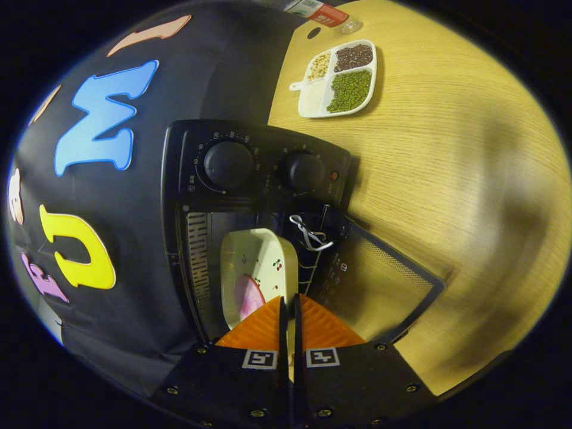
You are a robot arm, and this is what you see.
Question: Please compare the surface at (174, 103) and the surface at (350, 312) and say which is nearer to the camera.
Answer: The surface at (350, 312).

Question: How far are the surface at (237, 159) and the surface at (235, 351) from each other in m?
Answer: 0.126 m.

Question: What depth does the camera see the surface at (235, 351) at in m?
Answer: 0.062 m.

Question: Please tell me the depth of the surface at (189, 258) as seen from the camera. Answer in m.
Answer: 0.153 m.

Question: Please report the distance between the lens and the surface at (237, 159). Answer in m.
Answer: 0.122 m.

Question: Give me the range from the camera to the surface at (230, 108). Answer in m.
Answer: 0.370 m.

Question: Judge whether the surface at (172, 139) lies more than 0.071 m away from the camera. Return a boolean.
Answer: True

